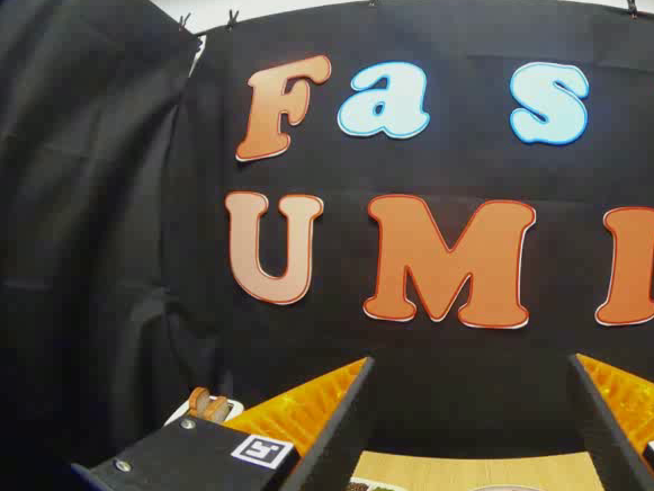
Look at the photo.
(1) Tell me the distance between the camera and the black cloth wall @ (467,330). Reply in plain English.
Solution: The camera is 70.6 cm from the black cloth wall @ (467,330).
(2) Please report the distance between the lens and point (181,152). Reply in plain English.
Solution: Looks like 103.1 cm.
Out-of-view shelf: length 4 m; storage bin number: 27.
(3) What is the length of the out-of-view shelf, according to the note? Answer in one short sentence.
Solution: The shelf is 4 m long.
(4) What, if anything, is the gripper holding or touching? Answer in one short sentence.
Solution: The gripper isn't holding or touching anything.
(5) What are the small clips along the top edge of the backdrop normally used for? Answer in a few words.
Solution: Holding fabric in place
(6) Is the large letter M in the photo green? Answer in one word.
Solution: No
